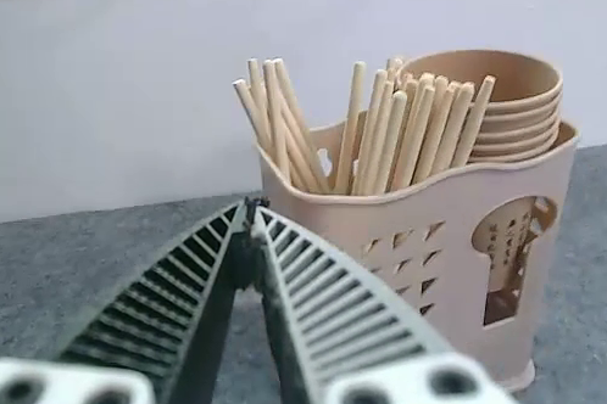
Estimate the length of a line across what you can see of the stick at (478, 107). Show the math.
Real span ≈ 4.0 cm
Edge pixels: (458, 166), (490, 75)
Span in the image = √((490 − 458)² + (166 − 75)²) = 96 px
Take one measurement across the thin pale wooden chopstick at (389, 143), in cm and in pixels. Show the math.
Real span ≈ 4.4 cm
Edge pixels: (379, 194), (401, 91)
Span in the image = √((401 − 379)² + (194 − 91)²) = 105 px
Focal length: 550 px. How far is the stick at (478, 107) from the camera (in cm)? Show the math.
Depth = focal length × real span ÷ span in the image = 550 × 4.0 ÷ 96 = 22.9 cm
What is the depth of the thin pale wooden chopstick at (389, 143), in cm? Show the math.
Depth = focal length × real span ÷ span in the image = 550 × 4.4 ÷ 105 = 23.0 cm
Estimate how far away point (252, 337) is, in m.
0.357
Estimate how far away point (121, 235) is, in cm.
47.6
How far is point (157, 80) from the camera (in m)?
0.475
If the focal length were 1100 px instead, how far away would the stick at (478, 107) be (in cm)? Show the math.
Depth = focal length × real span ÷ span in the image = 1100 × 4.0 ÷ 96 = 45.8 cm
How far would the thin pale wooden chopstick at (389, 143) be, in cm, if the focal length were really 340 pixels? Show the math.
Depth = focal length × real span ÷ span in the image = 340 × 4.4 ÷ 105 = 14.2 cm
